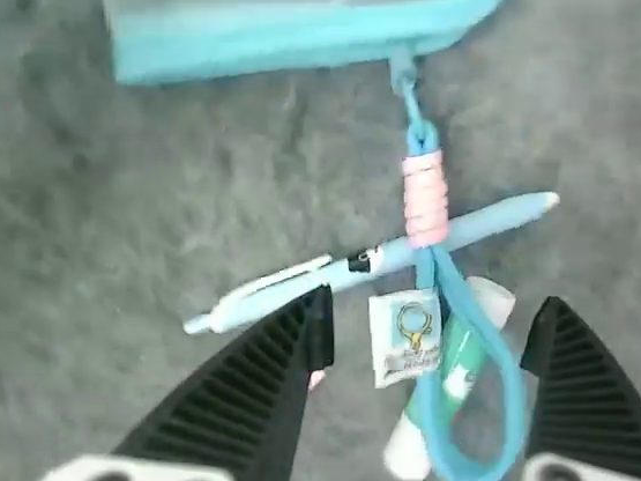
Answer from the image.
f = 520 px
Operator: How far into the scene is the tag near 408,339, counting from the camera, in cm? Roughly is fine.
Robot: 19 centimeters.
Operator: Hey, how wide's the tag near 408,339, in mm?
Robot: 26 millimeters.
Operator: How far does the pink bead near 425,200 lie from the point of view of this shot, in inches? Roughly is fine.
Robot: 7 inches.
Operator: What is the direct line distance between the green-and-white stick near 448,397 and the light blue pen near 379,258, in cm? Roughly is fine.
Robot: 6 centimeters.
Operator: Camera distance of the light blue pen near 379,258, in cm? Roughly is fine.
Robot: 19 centimeters.
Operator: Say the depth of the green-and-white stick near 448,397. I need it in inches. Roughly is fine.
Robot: 8 inches.
